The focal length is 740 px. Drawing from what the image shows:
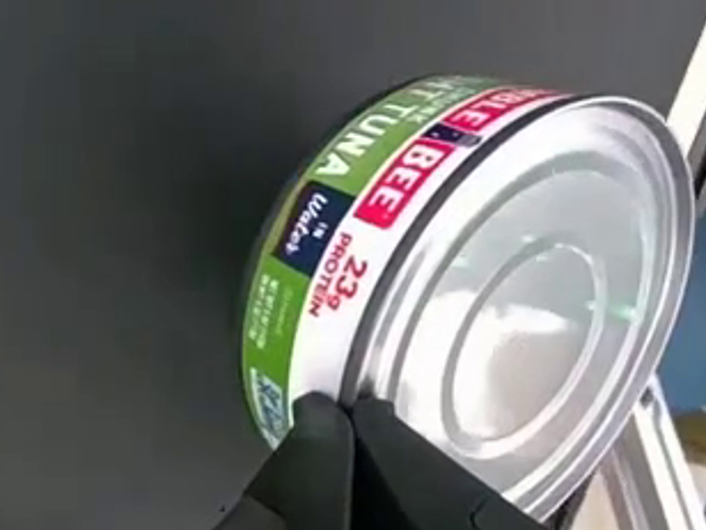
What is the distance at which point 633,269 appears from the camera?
139 millimetres

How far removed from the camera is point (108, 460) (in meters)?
0.18

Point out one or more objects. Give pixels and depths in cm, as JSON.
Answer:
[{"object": "green-labelled tin", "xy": [512, 281], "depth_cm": 12.2}]

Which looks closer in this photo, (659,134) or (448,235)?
(448,235)

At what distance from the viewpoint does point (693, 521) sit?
24.0 centimetres

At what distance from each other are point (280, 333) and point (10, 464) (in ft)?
0.33

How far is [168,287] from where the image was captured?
7.04 inches

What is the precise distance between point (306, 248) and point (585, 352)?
59 millimetres

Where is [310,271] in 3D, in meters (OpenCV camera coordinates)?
(-0.007, 0.001, 0.109)

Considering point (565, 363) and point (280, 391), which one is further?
point (565, 363)

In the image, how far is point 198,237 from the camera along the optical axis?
0.589 ft

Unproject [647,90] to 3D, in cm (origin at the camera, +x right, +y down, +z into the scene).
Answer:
(8.8, -5.2, 24.0)

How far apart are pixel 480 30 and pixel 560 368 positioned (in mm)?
104

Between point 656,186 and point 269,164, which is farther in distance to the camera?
point 269,164

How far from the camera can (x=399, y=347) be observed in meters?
0.11

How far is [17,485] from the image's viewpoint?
173mm

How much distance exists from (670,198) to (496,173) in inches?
1.80

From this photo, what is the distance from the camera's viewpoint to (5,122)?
0.15 meters
